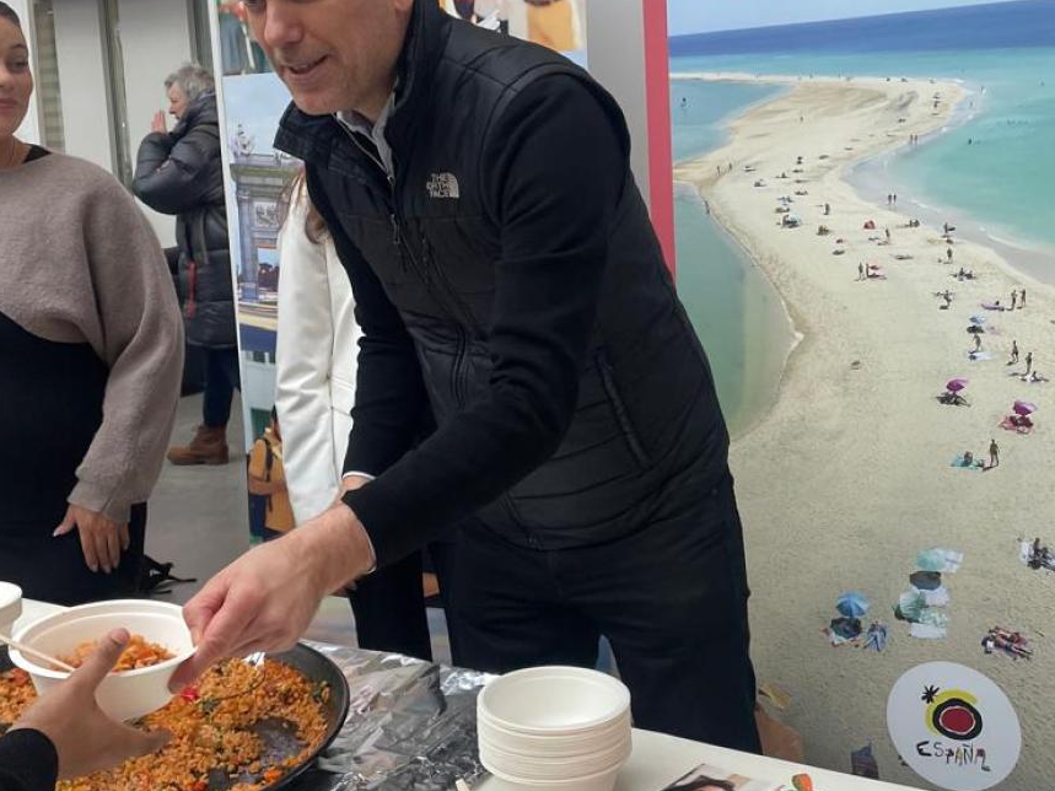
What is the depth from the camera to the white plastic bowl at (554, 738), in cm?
119.6
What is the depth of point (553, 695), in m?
1.309
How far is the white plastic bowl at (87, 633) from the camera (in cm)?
133.6
